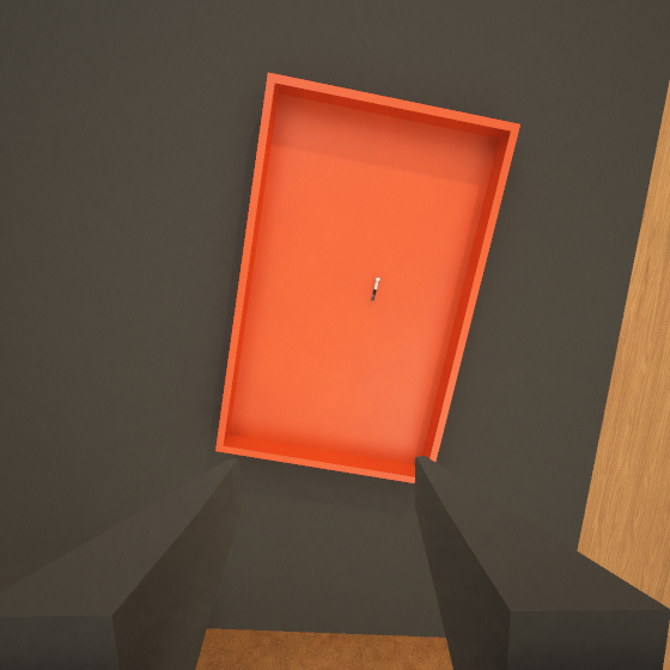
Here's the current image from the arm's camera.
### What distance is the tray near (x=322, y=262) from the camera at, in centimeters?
~35.4 cm

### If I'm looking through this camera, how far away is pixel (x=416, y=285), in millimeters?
~358 mm

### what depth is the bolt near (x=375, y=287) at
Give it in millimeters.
~355 mm

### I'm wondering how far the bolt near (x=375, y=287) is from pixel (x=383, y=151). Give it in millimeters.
~105 mm

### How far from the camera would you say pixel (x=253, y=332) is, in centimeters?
~36.5 cm

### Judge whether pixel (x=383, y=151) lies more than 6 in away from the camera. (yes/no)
yes

